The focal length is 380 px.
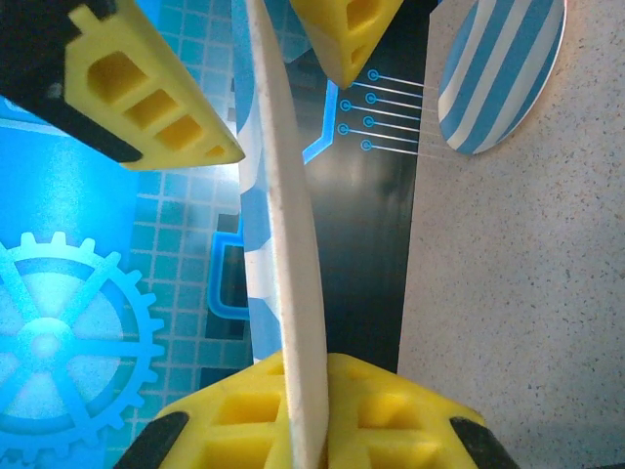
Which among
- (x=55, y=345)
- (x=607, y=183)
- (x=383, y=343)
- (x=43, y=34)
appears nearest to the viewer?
(x=43, y=34)

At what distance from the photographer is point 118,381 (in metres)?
0.50

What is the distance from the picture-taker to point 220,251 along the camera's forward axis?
53.2 cm

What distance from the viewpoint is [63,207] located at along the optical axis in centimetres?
48.9

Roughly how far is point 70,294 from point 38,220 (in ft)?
0.34

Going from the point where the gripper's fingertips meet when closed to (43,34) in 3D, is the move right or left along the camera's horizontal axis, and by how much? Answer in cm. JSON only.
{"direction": "left", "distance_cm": 4.4}

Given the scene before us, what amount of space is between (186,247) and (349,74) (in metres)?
0.45

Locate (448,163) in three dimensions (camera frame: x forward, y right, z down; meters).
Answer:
(0.506, 0.182, -0.094)

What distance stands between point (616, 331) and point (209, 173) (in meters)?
0.47

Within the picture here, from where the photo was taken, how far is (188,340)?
521 mm

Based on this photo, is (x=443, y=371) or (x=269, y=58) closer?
(x=269, y=58)

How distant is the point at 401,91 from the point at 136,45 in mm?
584

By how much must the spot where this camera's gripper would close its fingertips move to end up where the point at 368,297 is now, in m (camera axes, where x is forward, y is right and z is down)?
(0.482, 0.084, 0.062)

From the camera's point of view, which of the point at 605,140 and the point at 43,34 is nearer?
the point at 43,34

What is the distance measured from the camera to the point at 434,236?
1.720ft

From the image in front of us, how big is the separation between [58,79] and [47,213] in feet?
1.68

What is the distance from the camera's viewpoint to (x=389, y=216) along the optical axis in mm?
585

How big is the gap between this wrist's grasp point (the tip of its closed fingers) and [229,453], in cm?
3.7

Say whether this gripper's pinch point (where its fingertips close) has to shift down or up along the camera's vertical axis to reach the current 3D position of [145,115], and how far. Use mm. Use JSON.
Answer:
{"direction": "up", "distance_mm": 61}

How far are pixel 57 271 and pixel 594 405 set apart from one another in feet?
1.91

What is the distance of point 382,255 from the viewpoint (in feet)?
1.91

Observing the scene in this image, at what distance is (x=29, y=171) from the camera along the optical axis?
480 millimetres

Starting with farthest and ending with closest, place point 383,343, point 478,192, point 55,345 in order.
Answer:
point 383,343 → point 55,345 → point 478,192

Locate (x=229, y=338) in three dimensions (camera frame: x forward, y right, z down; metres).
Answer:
(0.532, -0.116, 0.146)

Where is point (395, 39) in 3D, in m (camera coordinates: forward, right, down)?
(0.593, 0.130, -0.305)

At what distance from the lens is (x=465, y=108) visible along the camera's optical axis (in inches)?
18.65

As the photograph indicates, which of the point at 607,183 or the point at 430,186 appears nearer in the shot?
the point at 607,183
